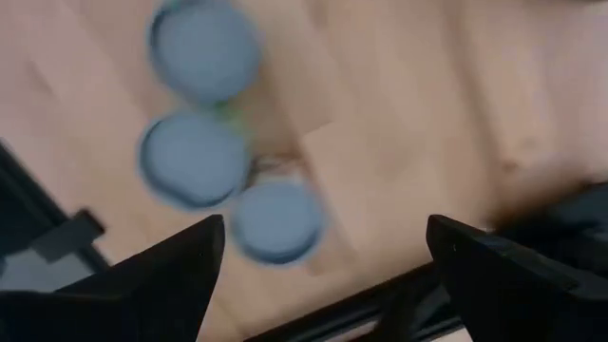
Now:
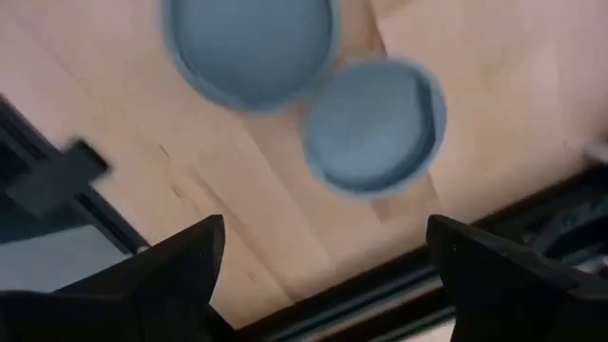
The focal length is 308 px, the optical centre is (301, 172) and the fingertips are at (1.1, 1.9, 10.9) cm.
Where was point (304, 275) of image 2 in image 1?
[253, 318]
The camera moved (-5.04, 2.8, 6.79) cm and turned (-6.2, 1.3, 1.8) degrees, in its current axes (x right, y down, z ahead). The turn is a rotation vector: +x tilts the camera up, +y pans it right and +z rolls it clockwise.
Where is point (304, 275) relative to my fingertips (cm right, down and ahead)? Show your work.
In image 1: (253, 318)
Lens distortion: small
With the camera's turn undone = (253, 318) rotated by (6.2, -1.3, -1.8) degrees = (252, 281)
Disparity in x = 252 - 304 = -52 px
Pixels from centre = 252 - 301 = -49 px
Depth = (focal length * move right - pixels from centre * move ahead) / disparity = (308 * (-5.04) - (-49) * 6.79) / (-52) = (-1552.32 - (-332.71)) / (-52) = -1219.61 / (-52) = 23.5 cm
Right of the camera = (x - centre x) * depth / focal length = (304 - 301) * 23.5 / 308 = 0.2 cm
Down from the camera = (y - centre y) * depth / focal length = (275 - 172) * 23.5 / 308 = 7.9 cm
Offset = (right, down, depth) - fingertips = (0.2, 7.9, 23.5) - (1.1, 1.9, 10.9) = (-0.9, 6.0, 12.6) cm
Between the fingers? no
